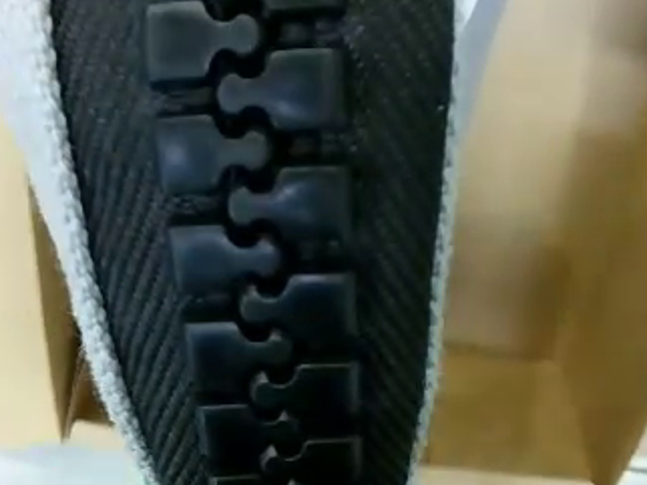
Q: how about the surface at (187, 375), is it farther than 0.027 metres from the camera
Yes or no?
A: yes
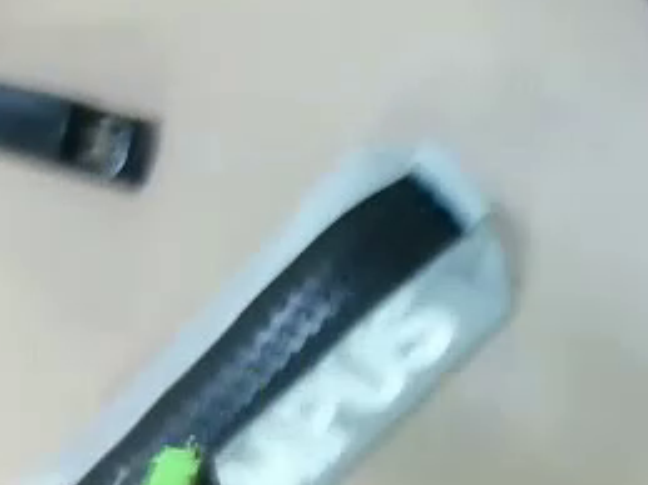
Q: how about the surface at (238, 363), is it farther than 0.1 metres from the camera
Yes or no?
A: yes
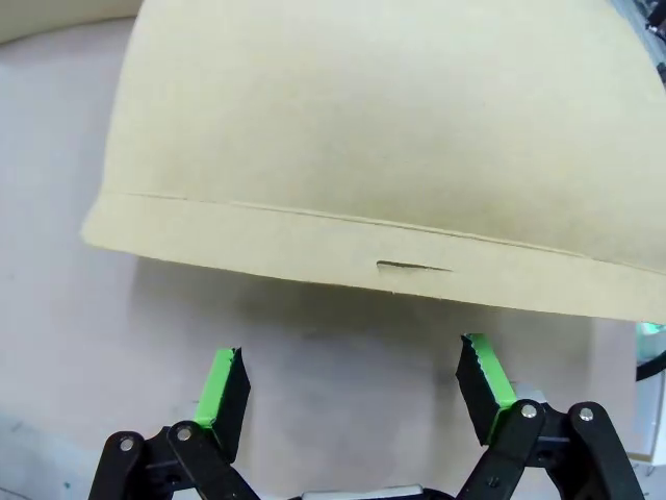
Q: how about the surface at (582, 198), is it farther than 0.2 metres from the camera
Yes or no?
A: no
